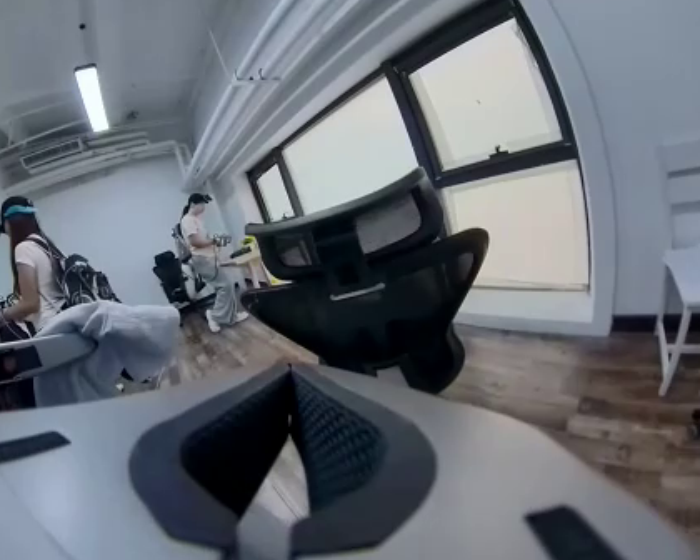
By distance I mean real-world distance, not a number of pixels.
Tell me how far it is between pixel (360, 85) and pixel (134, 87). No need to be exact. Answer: Pixel (360, 85) and pixel (134, 87) sit about 2.9 m from each other.
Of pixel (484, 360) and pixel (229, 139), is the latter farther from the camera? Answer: Yep.
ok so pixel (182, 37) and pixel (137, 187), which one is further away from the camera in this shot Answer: Between pixel (182, 37) and pixel (137, 187), the one lying at greater depth is pixel (137, 187).
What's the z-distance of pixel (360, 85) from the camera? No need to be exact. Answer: The depth of pixel (360, 85) is 1.6 m.
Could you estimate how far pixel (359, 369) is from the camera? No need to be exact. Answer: The camera is separated from pixel (359, 369) by 0.7 m.
